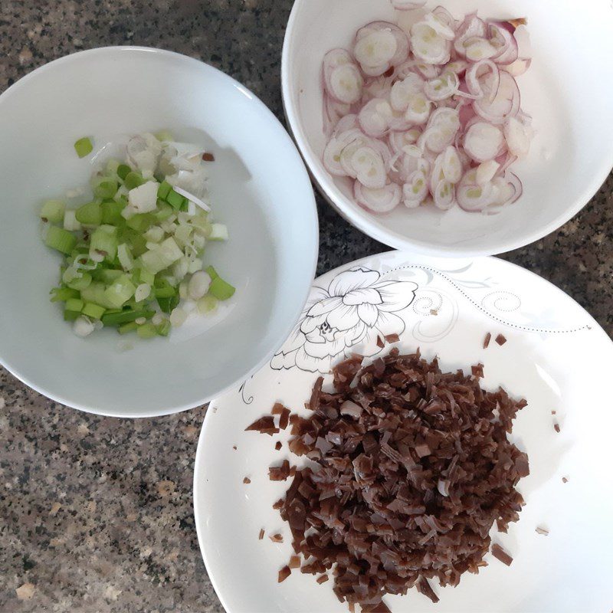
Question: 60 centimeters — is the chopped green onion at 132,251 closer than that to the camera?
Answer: yes

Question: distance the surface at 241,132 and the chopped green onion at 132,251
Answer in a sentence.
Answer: The segment joining the surface at 241,132 and the chopped green onion at 132,251 has a length of 6.1 centimeters.

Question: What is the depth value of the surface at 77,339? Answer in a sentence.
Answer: The surface at 77,339 has a depth from the camera of 30.9 centimeters.

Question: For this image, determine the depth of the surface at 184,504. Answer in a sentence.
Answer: In camera coordinates, the surface at 184,504 has a depth of 34.1 centimeters.

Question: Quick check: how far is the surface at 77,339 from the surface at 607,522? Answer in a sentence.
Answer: Between the surface at 77,339 and the surface at 607,522, the distance is 22.4 centimeters.

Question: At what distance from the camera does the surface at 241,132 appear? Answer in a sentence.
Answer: Relative to the camera, the surface at 241,132 sits at a depth of 31.1 centimeters.

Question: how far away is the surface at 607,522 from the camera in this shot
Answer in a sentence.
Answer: The surface at 607,522 appears at a camera distance of 33.5 centimeters.

